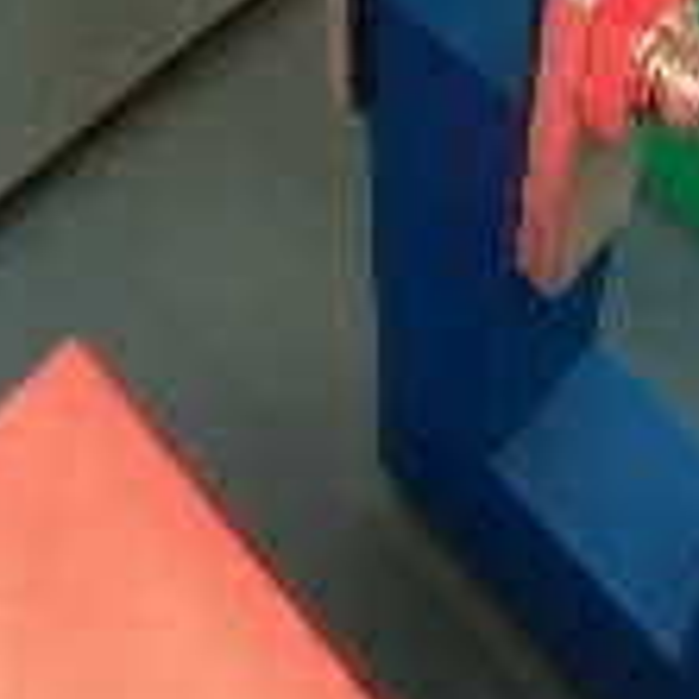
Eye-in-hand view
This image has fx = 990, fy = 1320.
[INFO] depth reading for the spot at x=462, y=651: 20.0 cm
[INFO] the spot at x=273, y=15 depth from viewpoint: 29.8 cm
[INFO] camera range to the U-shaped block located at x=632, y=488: 17.3 cm
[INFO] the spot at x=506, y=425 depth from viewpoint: 17.3 cm
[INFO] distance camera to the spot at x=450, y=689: 19.6 cm
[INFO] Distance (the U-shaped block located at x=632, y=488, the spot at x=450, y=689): 5.0 cm
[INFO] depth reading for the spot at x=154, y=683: 14.4 cm
